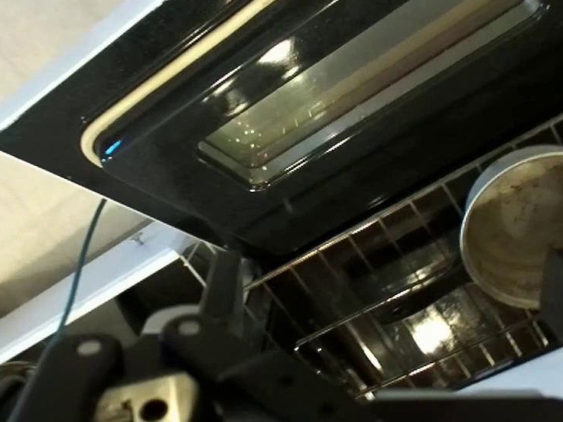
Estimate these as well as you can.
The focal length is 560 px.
The silver pan located at (549,223) has a depth from the camera of 576 millimeters.
Between the spot at pixel (196,233) and the spot at pixel (16,337), the one closer to the camera is the spot at pixel (196,233).
The picture puts the spot at pixel (402,374) at a depth of 832 millimeters.
The depth of the spot at pixel (526,265) is 598 millimeters.
From the lens, the spot at pixel (273,213) is about 809 millimeters away.
The 3D distance between the silver pan located at (549,223) and the spot at pixel (460,70) comes to 203 millimeters.
Behind the spot at pixel (460,70), at a greater camera distance, sits the spot at pixel (137,272), by 309 millimeters.
Measured in 3D, the distance from the spot at pixel (137,272) to the spot at pixel (402,374) is 464 millimeters.
